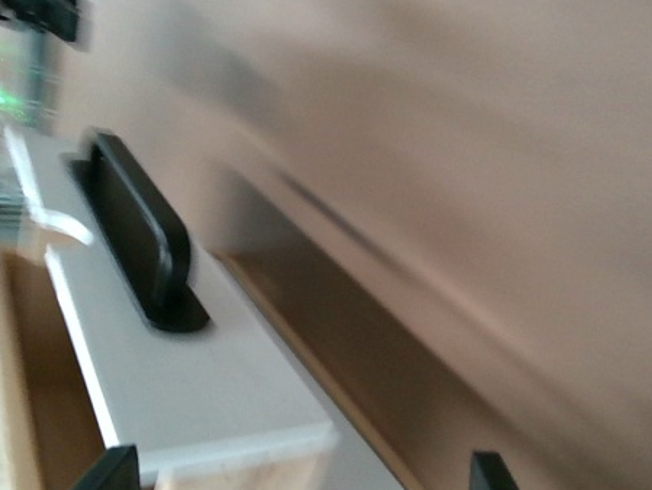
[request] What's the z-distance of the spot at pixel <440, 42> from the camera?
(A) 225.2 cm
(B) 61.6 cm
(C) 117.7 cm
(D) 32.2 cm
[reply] (D)
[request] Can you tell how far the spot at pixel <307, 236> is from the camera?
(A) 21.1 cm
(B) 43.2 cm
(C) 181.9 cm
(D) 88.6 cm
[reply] (B)
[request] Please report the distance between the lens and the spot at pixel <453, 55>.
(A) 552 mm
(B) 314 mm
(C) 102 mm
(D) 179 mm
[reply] (B)
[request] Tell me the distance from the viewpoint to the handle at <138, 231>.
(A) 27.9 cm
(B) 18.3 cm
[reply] (A)
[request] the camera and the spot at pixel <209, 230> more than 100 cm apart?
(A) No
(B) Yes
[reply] (A)
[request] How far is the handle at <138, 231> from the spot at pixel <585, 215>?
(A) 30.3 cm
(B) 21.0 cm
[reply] (B)
